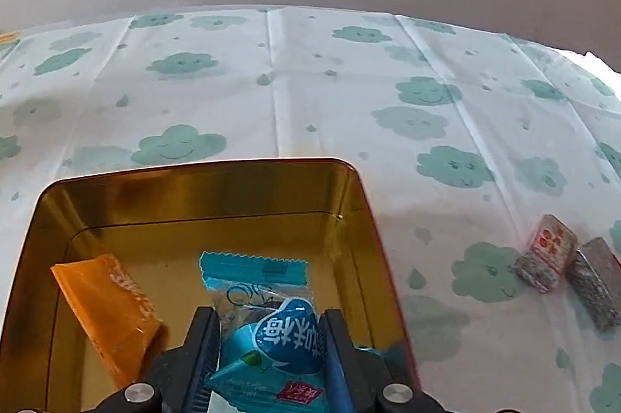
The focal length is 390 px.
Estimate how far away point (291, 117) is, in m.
0.300
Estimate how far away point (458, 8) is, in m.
0.958
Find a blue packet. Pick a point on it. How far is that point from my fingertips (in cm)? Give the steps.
Where the fingertips would meet: pixel (269, 322), depth: about 13.1 cm
Blue packet: pixel (270, 371), depth: about 9.9 cm
Ahead = object depth - fingertip depth = 9.9 - 13.1 = -3.2 cm
Right of the fingertips: about 0.0 cm
Down from the fingertips: about 0.6 cm
Straight-line distance = sqrt(ahead^2 + right^2 + down^2) = sqrt((-3.2)^2 + 0.0^2 + 0.6^2) = 3.3 cm
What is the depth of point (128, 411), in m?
0.068
